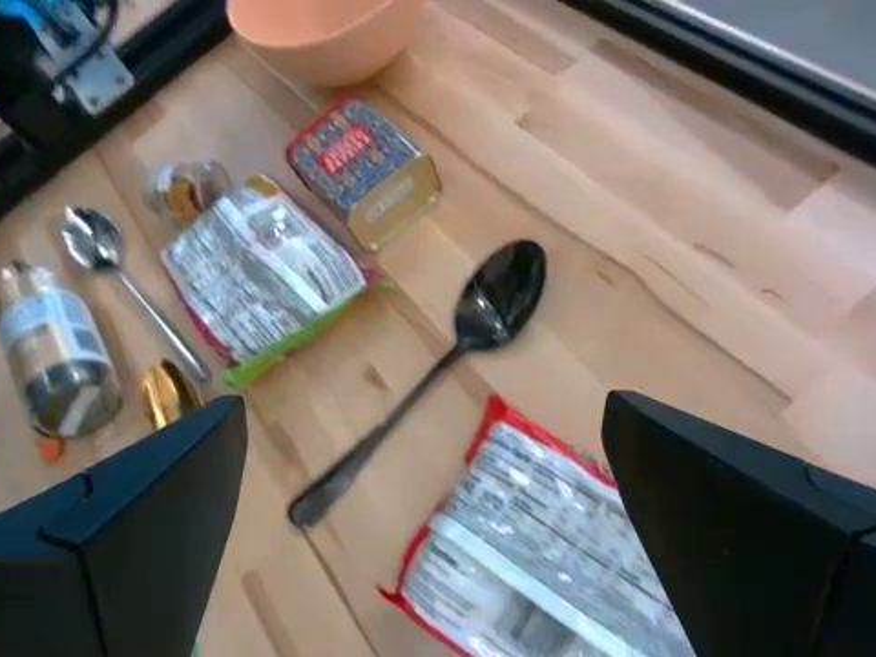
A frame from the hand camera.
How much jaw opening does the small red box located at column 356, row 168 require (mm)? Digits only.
65
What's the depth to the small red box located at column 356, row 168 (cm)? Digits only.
36.4
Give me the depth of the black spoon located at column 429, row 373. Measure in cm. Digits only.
34.0
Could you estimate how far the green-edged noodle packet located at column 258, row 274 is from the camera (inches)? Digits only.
14.4
